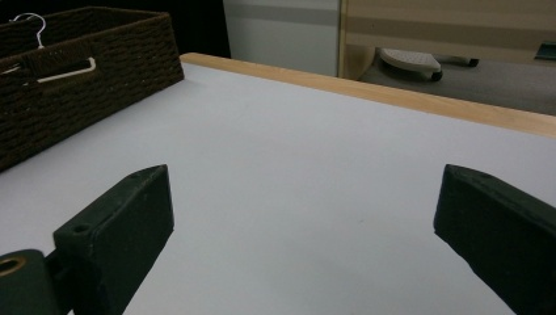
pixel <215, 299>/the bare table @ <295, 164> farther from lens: the bare table @ <295, 164>
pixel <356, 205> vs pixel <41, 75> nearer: pixel <356, 205>
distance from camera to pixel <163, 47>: 49.9 cm
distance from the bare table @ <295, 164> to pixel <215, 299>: 16.7 cm
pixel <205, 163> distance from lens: 34.9 cm
